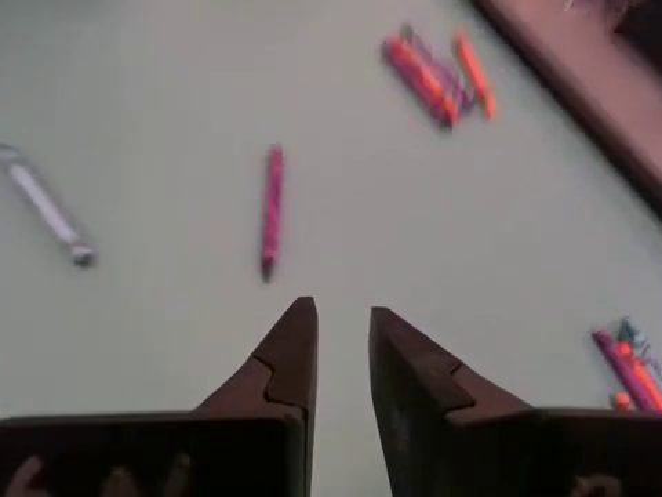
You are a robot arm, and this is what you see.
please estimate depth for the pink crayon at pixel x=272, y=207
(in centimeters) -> 25.4 centimeters.
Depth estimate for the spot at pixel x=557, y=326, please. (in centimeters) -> I'd say 27.6 centimeters.
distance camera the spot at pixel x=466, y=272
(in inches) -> It's roughly 10.9 inches from the lens.
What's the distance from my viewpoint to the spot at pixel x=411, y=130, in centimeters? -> 32.5 centimeters from the camera.
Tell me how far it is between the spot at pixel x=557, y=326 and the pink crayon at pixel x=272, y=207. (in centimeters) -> approx 18.5 centimeters
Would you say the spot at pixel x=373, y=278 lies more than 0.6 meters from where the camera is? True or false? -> false
